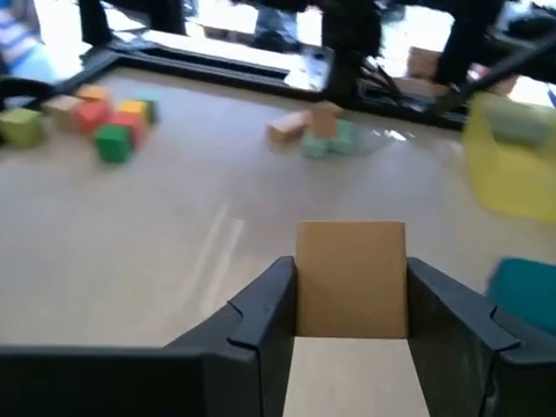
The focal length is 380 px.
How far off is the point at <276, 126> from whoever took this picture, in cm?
It's roughly 50 centimetres from the lens.

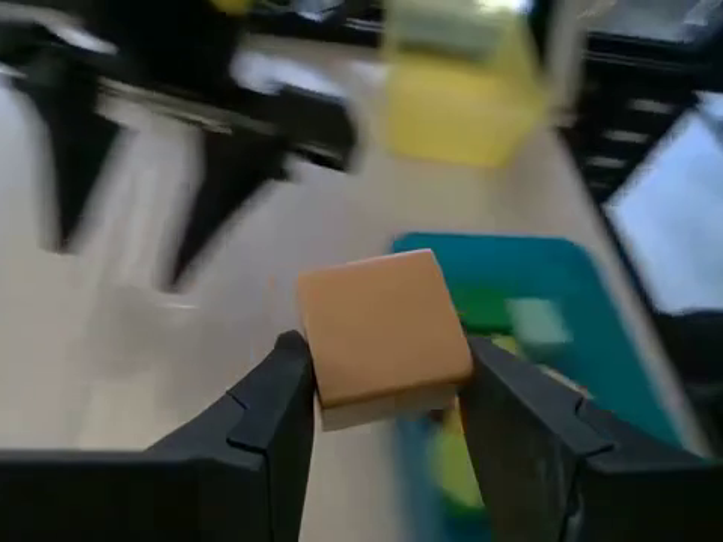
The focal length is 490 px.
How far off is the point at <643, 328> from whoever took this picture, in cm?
It's roughly 37 centimetres from the lens.

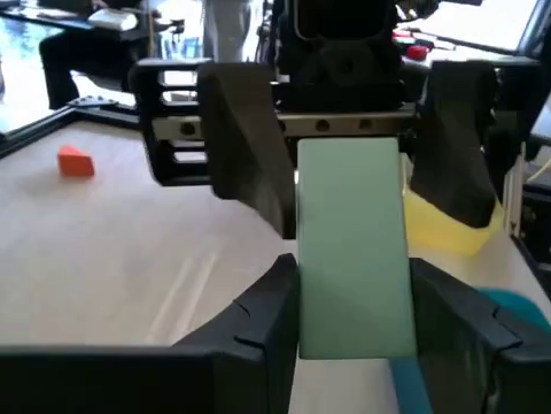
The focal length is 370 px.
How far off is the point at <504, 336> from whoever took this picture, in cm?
It's roughly 6 centimetres from the lens.

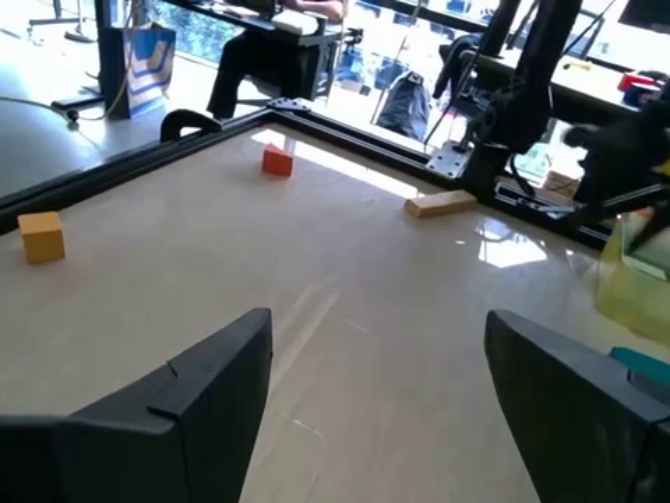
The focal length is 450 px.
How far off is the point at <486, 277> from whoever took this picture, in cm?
It's roughly 54 centimetres from the lens.

